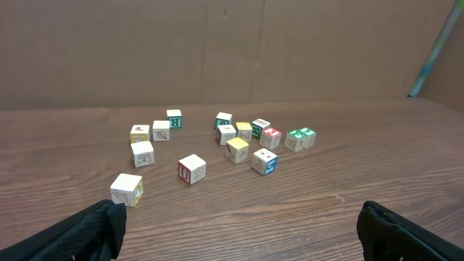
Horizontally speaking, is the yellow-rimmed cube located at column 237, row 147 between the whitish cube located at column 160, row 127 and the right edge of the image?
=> Yes
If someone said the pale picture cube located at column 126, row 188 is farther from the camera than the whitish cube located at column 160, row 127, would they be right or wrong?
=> Wrong
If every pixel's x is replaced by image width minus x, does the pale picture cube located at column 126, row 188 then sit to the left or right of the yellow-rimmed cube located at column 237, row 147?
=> Right
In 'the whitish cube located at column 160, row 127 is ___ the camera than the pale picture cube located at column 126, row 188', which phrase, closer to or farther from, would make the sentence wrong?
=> Closer to
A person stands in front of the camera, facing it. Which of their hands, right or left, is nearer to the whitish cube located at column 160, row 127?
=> Right
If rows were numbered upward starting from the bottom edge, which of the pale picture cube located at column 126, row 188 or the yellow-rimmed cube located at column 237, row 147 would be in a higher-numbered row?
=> The yellow-rimmed cube
